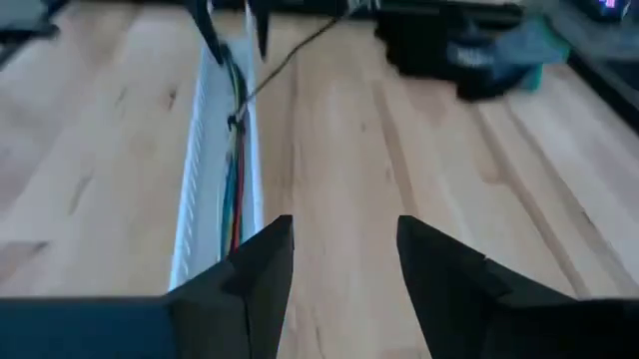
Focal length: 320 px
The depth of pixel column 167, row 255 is two hundred thirty millimetres.
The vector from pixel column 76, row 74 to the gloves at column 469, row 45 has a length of four hundred ninety-six millimetres.
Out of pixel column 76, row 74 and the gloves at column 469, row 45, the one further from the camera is the gloves at column 469, row 45.
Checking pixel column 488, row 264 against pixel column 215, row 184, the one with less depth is pixel column 488, row 264.
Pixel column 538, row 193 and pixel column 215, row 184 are three hundred millimetres apart.
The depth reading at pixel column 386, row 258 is two hundred forty-seven millimetres.
